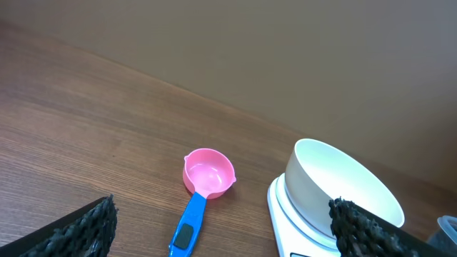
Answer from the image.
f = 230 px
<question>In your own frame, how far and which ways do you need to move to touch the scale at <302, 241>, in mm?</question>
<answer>97 mm to the right; 195 mm down; 138 mm forward.</answer>
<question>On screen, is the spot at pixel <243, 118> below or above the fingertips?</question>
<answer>Above.</answer>
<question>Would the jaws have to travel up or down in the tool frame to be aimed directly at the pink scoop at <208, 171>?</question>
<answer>Down.</answer>
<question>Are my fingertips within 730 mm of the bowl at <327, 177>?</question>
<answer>Yes.</answer>
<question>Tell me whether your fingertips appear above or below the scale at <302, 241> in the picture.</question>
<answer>Above.</answer>
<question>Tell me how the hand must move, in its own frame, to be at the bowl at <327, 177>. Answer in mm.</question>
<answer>172 mm to the right; 182 mm down; 257 mm forward.</answer>
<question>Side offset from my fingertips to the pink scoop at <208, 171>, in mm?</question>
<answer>32 mm to the left.</answer>
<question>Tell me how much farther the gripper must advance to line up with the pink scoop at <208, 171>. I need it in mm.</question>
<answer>About 228 mm.</answer>
